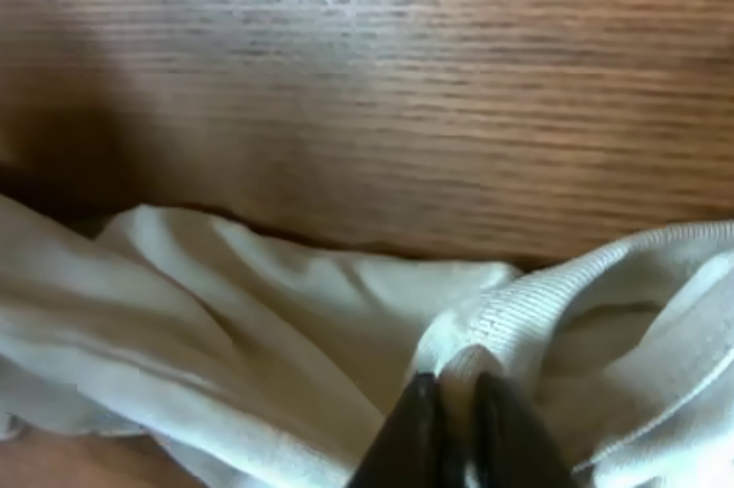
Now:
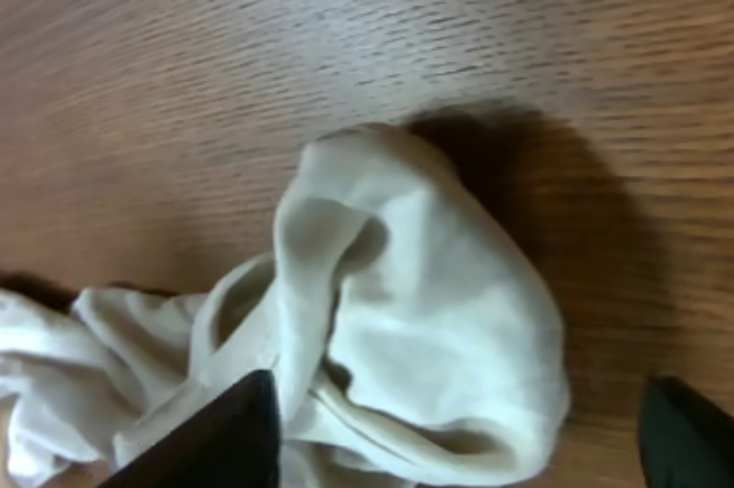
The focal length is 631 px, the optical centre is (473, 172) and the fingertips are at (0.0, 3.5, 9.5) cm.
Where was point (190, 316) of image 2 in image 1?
[388, 292]
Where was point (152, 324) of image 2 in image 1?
[298, 288]
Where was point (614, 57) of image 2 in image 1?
out of view
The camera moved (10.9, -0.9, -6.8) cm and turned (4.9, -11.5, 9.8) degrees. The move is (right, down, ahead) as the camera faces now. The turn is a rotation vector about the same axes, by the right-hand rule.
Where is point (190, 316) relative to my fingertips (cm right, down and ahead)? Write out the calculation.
In image 1: (388, 292)
Lens distortion: small
Without the rotation = (388, 292) rotated by (-4.9, 11.5, -9.8) degrees = (541, 350)
Shift in x = 541 - 190 = 351 px
Pixels from centre = 541 - 473 = 68 px
Depth = (focal length × move right - pixels from centre × move ahead) / shift = (631 × 10.9 - 68 × (-6.8)) / 351 = (6877.9 - (-462.4)) / 351 = 7340.3 / 351 = 20.9 cm
Right of the camera = (x - centre x) × depth / focal length = (190 - 473) × 20.9 / 631 = -9.4 cm
Down from the camera = (y - centre y) × depth / focal length = (316 - 172) × 20.9 / 631 = 4.8 cm
From the fingertips = (right, down, depth) - fingertips = (-9.4, 4.8, 20.9) - (0.0, 3.5, 9.5) = (-9.4, 1.3, 11.4) cm
Is that point where the fingertips would close? no
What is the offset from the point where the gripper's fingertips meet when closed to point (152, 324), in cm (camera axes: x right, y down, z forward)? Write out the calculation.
In image 1: (298, 288)
Lens distortion: small
Without the rotation = (298, 288) rotated by (-4.9, 11.5, -9.8) degrees = (452, 357)
Shift in x = 452 - 152 = 300 px
Pixels from centre = 452 - 473 = -21 px
Depth = (focal length × move right - pixels from centre × move ahead) / shift = (631 × 10.9 - (-21) × (-6.8)) / 300 = (6877.9 - 142.8) / 300 = 6735.1 / 300 = 22.5 cm
Right of the camera ≈ -11.6 cm
Down from the camera ≈ 5.5 cm
From the fingertips = (right, down, depth) - fingertips = (-11.6, 5.5, 22.5) - (0.0, 3.5, 9.5) = (-11.6, 2.0, 13.0) cm
Is that point where the fingertips would close? no
